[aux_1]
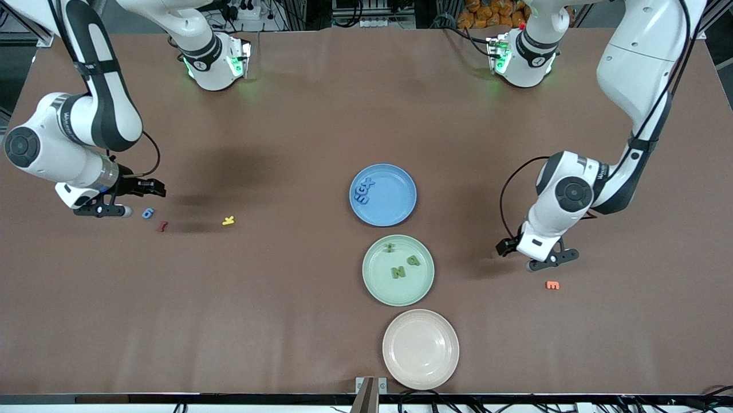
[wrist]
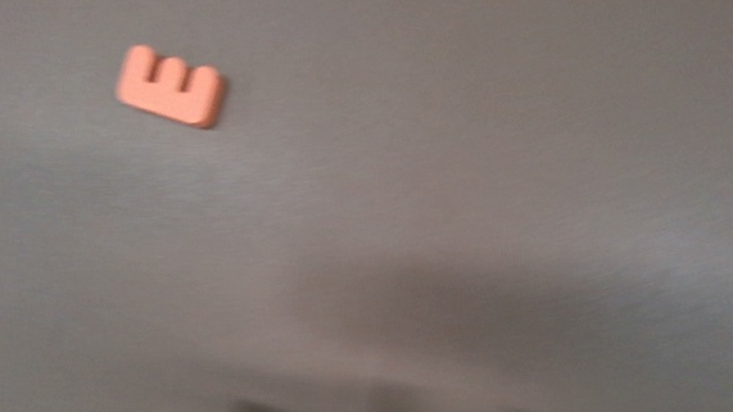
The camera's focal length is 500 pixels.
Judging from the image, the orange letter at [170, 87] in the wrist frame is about 3.6 cm long.
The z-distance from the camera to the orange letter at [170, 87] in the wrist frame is 16.9 cm.
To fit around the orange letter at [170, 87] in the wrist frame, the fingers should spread 2.0 cm.
